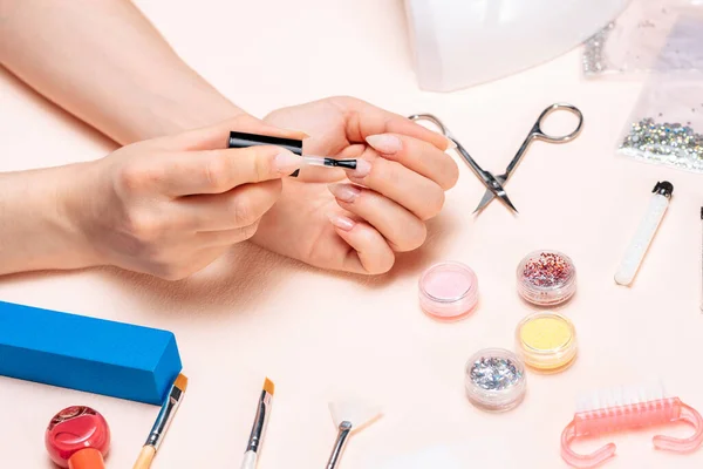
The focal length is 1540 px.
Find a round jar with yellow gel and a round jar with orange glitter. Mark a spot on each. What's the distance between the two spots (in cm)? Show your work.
Round jar with yellow gel: at (546, 341), depth ≈ 70.6 cm
Round jar with orange glitter: at (546, 278), depth ≈ 72.7 cm
Difference in the image plane ≈ 2.9 cm
Depth difference = 72.7 - 70.6 = 2.1 cm
Straight-line distance = √(difference in the image plane² + depth difference²) = √(2.9² + 2.1²) = 3.6 cm
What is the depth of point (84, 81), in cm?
82.8
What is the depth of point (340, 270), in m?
0.767
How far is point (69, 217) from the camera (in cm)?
75.4
